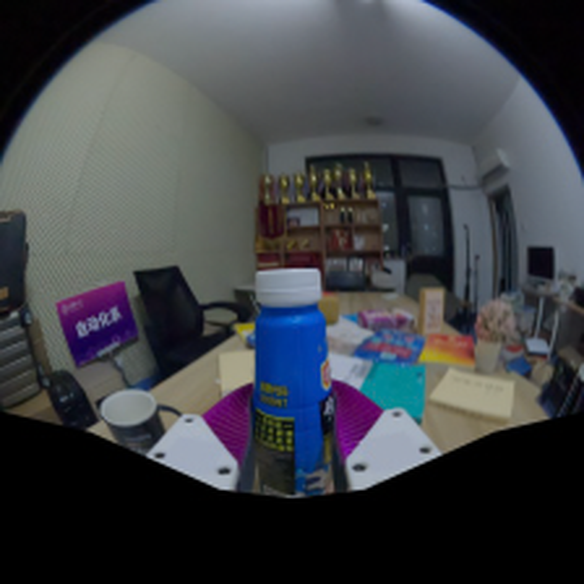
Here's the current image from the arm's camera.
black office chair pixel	(178,314)
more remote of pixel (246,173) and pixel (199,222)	pixel (246,173)
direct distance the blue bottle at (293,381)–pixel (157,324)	5 ft
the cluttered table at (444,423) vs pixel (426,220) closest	the cluttered table at (444,423)
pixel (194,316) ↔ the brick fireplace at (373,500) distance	not visible
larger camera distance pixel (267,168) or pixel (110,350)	pixel (267,168)
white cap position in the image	(290,285)
